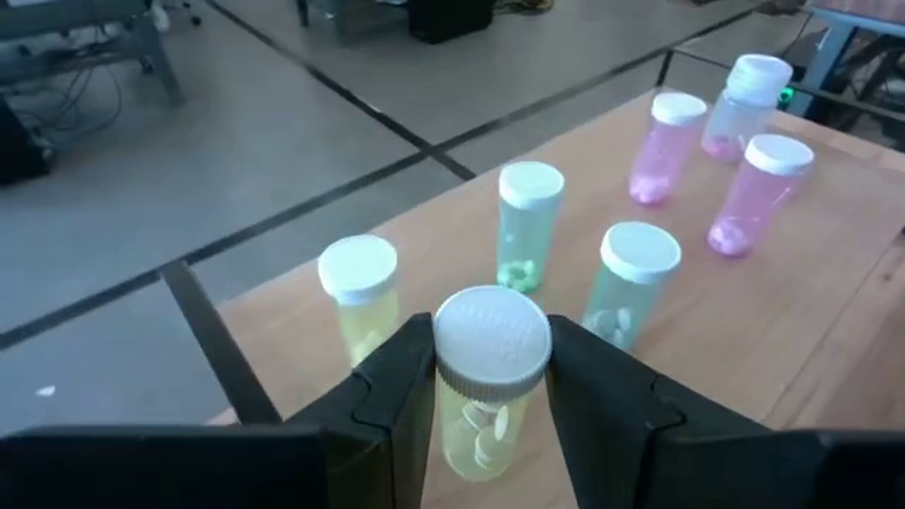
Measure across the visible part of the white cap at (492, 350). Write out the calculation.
True size ≈ 2.6 cm
Opposite edges: (492, 286), (492, 402)
Size in the image = 402 − 286 = 116 px
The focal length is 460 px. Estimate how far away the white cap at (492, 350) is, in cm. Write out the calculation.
Distance = focal length × true size ÷ size in the image = 460 × 2.6 ÷ 116 = 10.3 cm
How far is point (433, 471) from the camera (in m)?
0.168
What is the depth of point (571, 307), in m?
0.223
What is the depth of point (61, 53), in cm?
207.0
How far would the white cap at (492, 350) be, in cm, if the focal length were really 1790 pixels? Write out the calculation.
Distance = focal length × true size ÷ size in the image = 1790 × 2.6 ÷ 116 = 40.1 cm
